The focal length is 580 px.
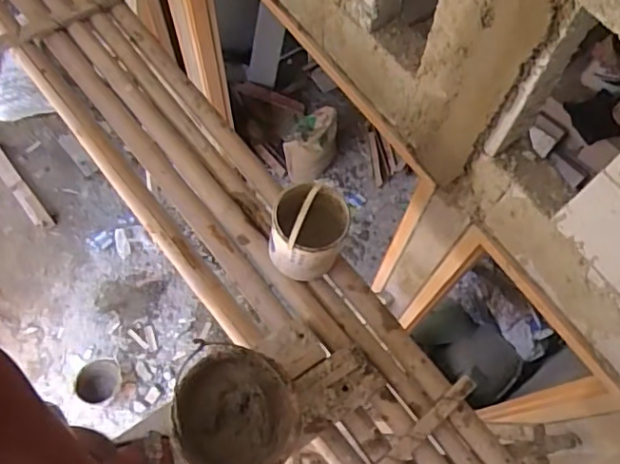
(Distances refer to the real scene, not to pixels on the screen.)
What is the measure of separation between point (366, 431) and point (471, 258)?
1.693 feet

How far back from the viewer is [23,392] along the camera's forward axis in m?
0.509

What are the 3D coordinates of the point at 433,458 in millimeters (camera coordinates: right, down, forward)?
(290, 534, 1367)

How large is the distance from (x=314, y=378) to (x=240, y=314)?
0.250 meters

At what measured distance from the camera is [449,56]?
110.4 cm

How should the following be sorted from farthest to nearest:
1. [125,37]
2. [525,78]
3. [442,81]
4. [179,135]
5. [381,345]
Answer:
[125,37], [179,135], [381,345], [442,81], [525,78]

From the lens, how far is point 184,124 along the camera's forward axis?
176.7cm

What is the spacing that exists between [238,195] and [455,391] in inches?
30.15

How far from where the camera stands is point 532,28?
34.71 inches

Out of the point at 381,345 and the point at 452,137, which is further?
the point at 381,345

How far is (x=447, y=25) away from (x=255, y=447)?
0.885 m

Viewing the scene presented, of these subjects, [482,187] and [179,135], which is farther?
[179,135]

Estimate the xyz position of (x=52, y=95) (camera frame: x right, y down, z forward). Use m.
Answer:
(-0.815, -0.433, 1.839)

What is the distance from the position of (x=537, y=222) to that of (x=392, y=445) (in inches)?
24.15

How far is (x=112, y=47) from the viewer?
1.951 meters

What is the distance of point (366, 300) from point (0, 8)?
1.545m

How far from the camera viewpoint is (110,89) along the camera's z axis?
1.831 metres

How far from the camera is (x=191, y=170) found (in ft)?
5.580

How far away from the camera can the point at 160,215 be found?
1609mm

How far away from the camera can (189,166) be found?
1703 millimetres

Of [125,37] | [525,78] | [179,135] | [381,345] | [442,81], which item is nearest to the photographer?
[525,78]

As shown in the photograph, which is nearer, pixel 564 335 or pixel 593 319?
pixel 593 319

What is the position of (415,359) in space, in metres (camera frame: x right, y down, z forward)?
(0.265, 0.323, 1.464)
